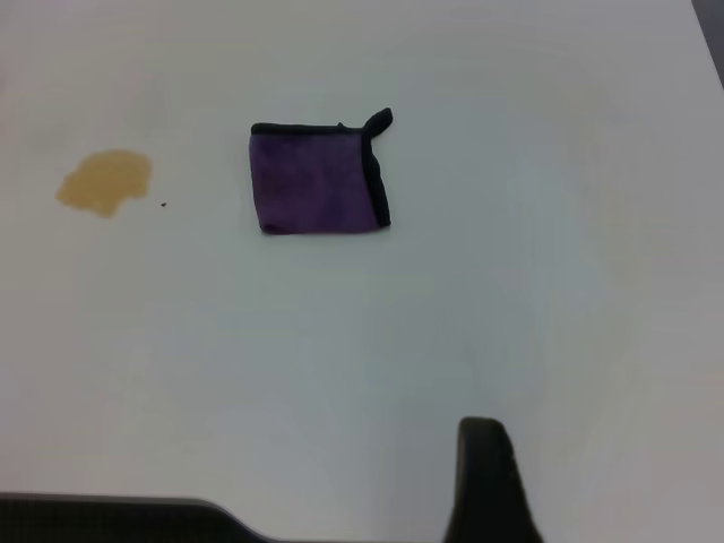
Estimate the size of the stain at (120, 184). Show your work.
Actual size ≈ 7.1 cm
Opposite edges: (74, 170), (147, 193)
Size in pixels = √((147 - 74)² + (193 - 170)²) = 77 px
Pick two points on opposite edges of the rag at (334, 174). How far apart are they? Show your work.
Actual size ≈ 11.0 cm
Opposite edges: (253, 183), (379, 170)
Size in pixels = √((379 - 253)² + (183 - 170)²) = 127 px
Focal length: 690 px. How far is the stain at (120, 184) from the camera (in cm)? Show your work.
Distance from the camera = focal length · actual size / size in pixels = 690 · 7.1 / 77 = 63.6 cm
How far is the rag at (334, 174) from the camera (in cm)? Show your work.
Distance from the camera = focal length · actual size / size in pixels = 690 · 11.0 / 127 = 59.8 cm
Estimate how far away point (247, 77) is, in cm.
67.7
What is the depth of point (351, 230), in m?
0.578
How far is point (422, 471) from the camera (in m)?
0.474
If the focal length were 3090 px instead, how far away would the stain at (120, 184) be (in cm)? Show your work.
Distance from the camera = focal length · actual size / size in pixels = 3090 · 7.1 / 77 = 284.9 cm
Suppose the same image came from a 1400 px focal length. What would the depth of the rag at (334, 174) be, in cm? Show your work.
Distance from the camera = focal length · actual size / size in pixels = 1400 · 11.0 / 127 = 121.3 cm
